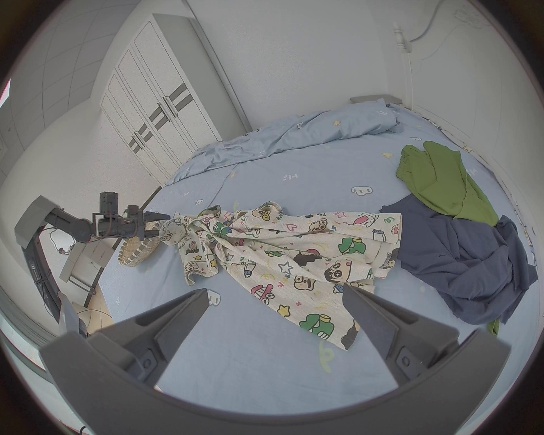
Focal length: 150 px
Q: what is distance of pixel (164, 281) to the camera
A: About 36.6 cm from the camera.
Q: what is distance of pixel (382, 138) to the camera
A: About 45.1 cm from the camera.
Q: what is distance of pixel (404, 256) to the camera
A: About 18.6 cm from the camera.
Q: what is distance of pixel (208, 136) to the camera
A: About 125.4 cm from the camera.
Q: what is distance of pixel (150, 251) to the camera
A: About 45.3 cm from the camera.
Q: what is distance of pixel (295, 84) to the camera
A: About 111.9 cm from the camera.
